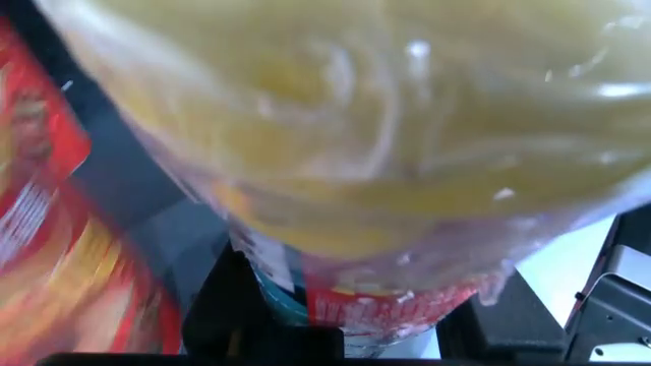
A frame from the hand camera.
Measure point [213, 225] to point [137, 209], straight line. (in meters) 0.064
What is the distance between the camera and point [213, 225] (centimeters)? 25.4
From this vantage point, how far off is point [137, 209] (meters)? 0.262
